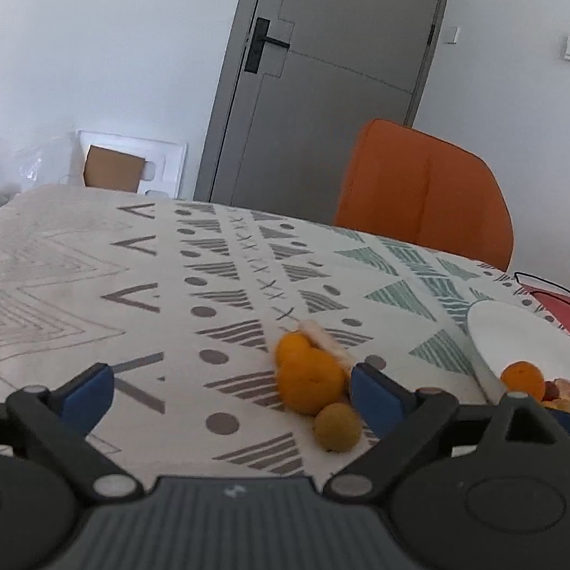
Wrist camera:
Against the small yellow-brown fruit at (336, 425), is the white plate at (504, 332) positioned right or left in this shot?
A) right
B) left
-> A)
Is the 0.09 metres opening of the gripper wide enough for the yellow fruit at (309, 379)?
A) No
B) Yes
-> B)
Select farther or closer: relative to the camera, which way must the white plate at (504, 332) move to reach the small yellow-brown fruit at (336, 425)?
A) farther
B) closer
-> B)
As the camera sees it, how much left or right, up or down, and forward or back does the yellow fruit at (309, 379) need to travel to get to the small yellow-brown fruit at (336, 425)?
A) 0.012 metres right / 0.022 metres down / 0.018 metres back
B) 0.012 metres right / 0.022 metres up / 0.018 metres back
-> A)
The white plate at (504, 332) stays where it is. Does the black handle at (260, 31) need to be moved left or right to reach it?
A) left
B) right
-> B)
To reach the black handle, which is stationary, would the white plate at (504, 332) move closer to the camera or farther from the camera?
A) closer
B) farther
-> B)
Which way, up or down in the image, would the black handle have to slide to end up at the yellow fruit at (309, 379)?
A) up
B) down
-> B)
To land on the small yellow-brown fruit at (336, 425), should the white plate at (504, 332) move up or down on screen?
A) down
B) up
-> A)
